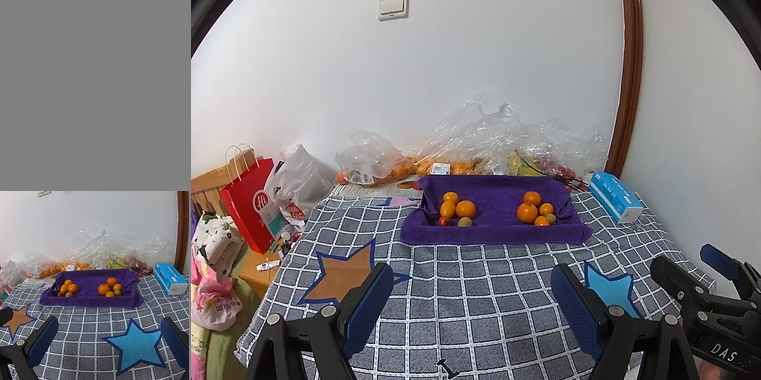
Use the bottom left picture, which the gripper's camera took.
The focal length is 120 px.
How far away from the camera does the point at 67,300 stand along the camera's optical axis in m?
0.419

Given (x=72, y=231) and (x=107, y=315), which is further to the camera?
(x=72, y=231)

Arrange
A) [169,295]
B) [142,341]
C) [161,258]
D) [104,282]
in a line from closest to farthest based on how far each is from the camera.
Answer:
[142,341] → [169,295] → [104,282] → [161,258]

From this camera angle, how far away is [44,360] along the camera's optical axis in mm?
252

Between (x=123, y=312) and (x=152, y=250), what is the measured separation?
0.387m

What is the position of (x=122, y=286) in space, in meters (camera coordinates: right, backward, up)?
(0.113, -0.485, -0.004)

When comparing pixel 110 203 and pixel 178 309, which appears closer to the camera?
pixel 178 309

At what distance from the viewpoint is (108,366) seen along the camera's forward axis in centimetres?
22.9

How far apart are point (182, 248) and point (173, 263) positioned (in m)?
0.126

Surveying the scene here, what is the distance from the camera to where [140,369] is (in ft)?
0.683

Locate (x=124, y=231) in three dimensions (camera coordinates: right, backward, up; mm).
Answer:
(162, -600, 300)

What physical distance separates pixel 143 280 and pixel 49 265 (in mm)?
496

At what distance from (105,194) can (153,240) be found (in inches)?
14.89

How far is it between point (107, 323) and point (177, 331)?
28.3 centimetres

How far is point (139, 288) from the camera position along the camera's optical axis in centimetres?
46.1

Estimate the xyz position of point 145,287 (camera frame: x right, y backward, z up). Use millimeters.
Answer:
(205, -458, -8)

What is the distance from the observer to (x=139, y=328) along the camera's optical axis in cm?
30.6

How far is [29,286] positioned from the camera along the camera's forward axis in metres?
0.571

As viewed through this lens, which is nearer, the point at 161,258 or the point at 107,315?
the point at 107,315

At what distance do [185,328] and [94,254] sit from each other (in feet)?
1.739

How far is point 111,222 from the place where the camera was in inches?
22.98

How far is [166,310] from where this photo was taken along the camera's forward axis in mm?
332

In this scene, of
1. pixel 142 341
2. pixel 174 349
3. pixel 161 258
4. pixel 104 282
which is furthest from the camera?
pixel 161 258
